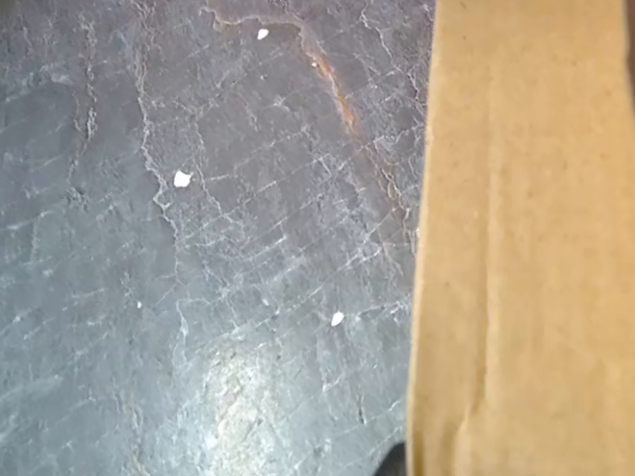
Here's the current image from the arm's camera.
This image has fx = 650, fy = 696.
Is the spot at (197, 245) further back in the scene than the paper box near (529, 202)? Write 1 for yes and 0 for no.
1
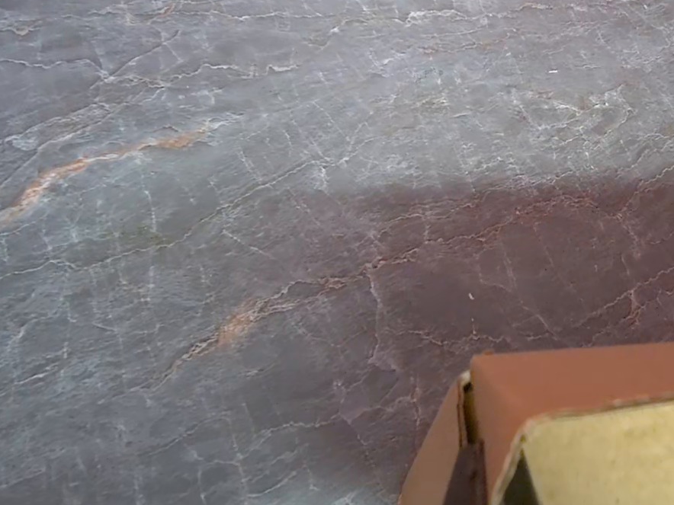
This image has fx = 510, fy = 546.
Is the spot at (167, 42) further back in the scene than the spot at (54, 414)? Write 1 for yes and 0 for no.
1
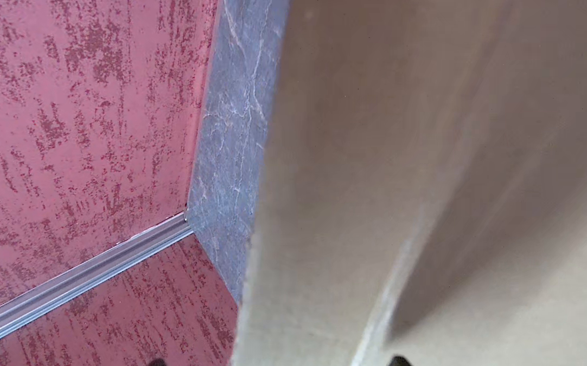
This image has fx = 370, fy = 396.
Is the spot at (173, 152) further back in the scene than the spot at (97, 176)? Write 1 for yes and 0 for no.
1
